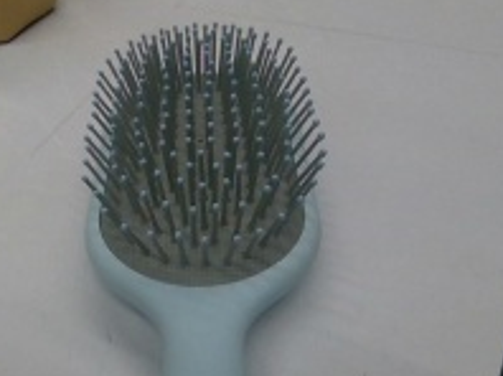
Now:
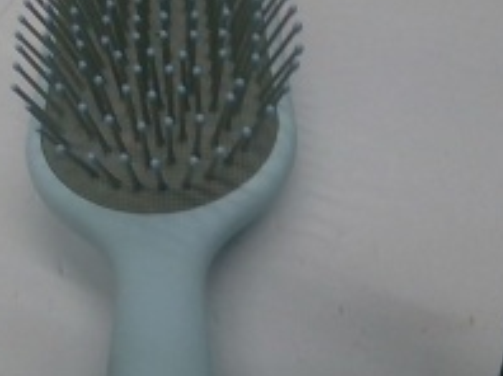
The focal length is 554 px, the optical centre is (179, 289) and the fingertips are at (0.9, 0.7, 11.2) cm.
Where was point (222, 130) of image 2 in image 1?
[257, 218]
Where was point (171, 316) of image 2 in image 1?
[215, 372]
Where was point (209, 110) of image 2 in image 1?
[246, 201]
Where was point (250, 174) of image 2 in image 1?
[282, 254]
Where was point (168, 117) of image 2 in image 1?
[214, 203]
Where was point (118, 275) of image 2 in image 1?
[165, 338]
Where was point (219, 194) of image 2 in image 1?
[255, 271]
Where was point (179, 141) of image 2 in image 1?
[221, 225]
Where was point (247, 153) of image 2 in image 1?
[279, 237]
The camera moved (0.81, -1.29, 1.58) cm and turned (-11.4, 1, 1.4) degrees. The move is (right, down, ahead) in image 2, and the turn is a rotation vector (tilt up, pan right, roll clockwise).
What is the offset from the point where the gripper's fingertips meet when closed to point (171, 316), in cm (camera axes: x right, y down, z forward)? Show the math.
Match in image 1: (215, 372)
Lens distortion: small
Corrected for the turn = (215, 372) rotated by (11.4, -1, -1.4) degrees = (206, 260)
Disparity in y = 260 - 316 = -56 px
Pixels from centre = 260 - 289 = -29 px
Depth = (focal length * move down - pixels from centre * move ahead) / disparity = (554 * (-1.29) - (-29) * 1.58) / (-56) = (-714.66 - (-45.82)) / (-56) = -668.84 / (-56) = 11.9 cm
Right of the camera = (x - centre x) * depth / focal length = (171 - 179) * 11.9 / 554 = -0.2 cm
Down from the camera = (y - centre y) * depth / focal length = (316 - 289) * 11.9 / 554 = 0.6 cm
Offset = (right, down, depth) - fingertips = (-0.2, 0.6, 11.9) - (0.9, 0.7, 11.2) = (-1.1, -0.1, 0.7) cm
Between the fingers? maybe
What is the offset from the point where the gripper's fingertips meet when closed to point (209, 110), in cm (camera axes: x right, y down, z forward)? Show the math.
Match in image 1: (246, 201)
Lens distortion: small
Corrected for the turn = (246, 201) rotated by (11.4, -1, -1.4) degrees = (236, 81)
Disparity in y = 81 - 110 = -29 px
Pixels from centre = 81 - 289 = -208 px
Depth = (focal length * move down - pixels from centre * move ahead) / disparity = (554 * (-1.29) - (-208) * 1.58) / (-29) = (-714.66 - (-328.64)) / (-29) = -386.02 / (-29) = 13.3 cm
Right of the camera = (x - centre x) * depth / focal length = (209 - 179) * 13.3 / 554 = 0.7 cm
Down from the camera = (y - centre y) * depth / focal length = (110 - 289) * 13.3 / 554 = -4.3 cm
Offset = (right, down, depth) - fingertips = (0.7, -4.3, 13.3) - (0.9, 0.7, 11.2) = (-0.2, -5.0, 2.1) cm
Between the fingers? no
